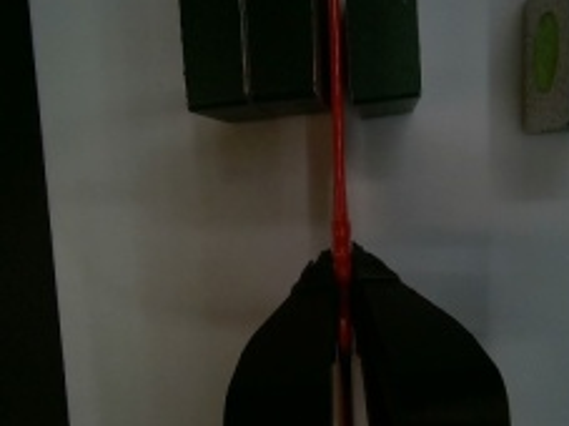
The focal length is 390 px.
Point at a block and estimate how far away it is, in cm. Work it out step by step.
Position in the image: (382, 33)
Opposite edges: (347, 24), (417, 20)
Size in pixels = √((417 - 347)² + (24 - 20)²) = 70 px
Physical size ≈ 1.9 cm
Depth = focal length · physical size / size in pixels = 390 · 1.9 / 70 = 10.6 cm
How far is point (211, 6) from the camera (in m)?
0.11
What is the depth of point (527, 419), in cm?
15.0
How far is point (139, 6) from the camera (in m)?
0.16
